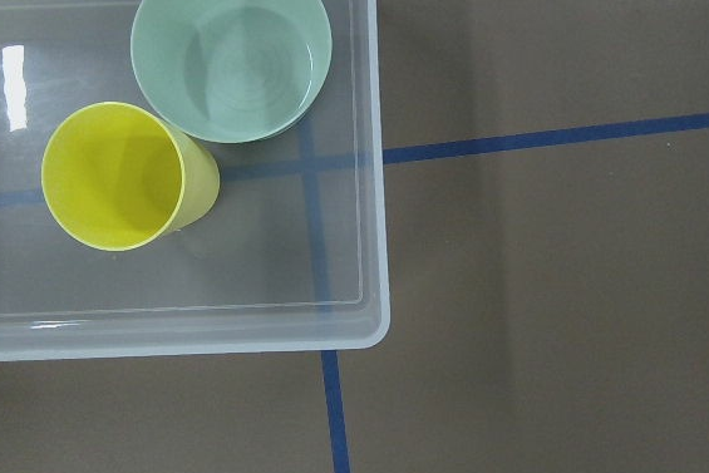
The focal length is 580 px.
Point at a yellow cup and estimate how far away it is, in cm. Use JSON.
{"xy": [127, 180], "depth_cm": 37.0}
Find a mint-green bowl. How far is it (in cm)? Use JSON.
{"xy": [232, 38], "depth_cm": 39.2}
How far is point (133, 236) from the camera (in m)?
0.336
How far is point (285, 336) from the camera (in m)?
0.288
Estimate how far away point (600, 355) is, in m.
0.383
